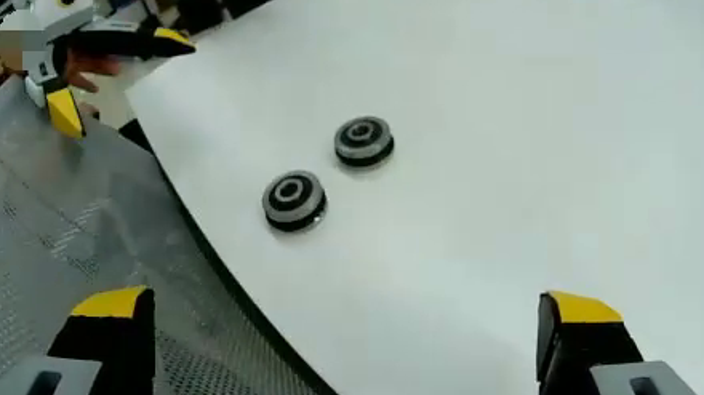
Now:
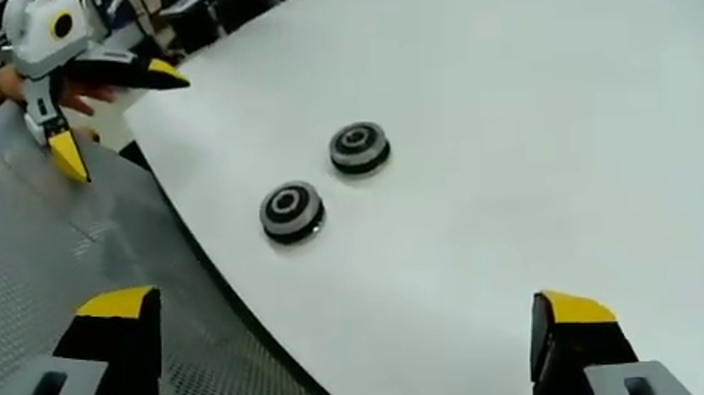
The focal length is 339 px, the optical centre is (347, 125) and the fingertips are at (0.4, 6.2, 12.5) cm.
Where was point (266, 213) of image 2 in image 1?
[268, 200]
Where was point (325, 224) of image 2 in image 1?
[327, 214]
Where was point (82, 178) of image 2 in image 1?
[80, 139]
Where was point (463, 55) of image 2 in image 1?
[473, 57]
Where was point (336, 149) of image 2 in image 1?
[341, 142]
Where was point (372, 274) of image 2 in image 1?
[373, 272]
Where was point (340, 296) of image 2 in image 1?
[338, 292]
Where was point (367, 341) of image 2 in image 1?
[364, 341]
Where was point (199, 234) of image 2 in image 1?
[199, 218]
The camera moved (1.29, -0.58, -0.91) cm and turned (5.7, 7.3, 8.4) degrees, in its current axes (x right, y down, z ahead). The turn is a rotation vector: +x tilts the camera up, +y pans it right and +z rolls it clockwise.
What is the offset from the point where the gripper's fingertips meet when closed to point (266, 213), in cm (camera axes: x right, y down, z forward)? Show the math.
Same point in image 1: (268, 200)
Lens distortion: too large to triangulate
Depth ≈ 21.4 cm
Right of the camera ≈ -5.3 cm
Down from the camera ≈ 5.8 cm
From the fingertips = (right, down, depth) - fingertips = (-5.3, 5.8, 21.4) - (0.4, 6.2, 12.5) = (-5.7, -0.4, 8.9) cm
Between the fingers? no
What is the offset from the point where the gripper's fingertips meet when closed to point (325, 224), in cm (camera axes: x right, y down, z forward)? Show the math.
Same point in image 1: (327, 214)
Lens distortion: too large to triangulate
Depth ≈ 21.8 cm
Right of the camera ≈ -1.5 cm
Down from the camera ≈ 6.6 cm
From the fingertips = (right, down, depth) - fingertips = (-1.5, 6.6, 21.8) - (0.4, 6.2, 12.5) = (-1.9, 0.4, 9.3) cm
Between the fingers? no
